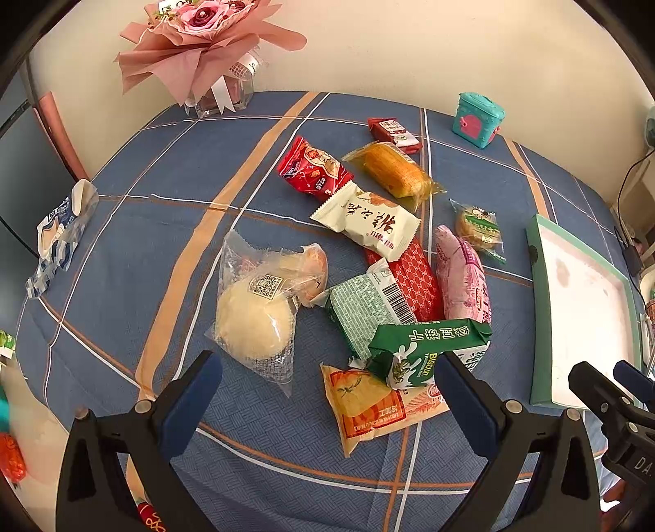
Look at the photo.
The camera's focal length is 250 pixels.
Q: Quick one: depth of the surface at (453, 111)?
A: 41.3 centimetres
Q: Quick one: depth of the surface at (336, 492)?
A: 13.6 centimetres
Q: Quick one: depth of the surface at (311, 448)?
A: 15.4 centimetres
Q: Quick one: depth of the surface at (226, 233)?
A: 24.4 centimetres
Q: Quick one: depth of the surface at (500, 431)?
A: 5.3 centimetres
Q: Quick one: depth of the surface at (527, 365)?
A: 17.7 centimetres
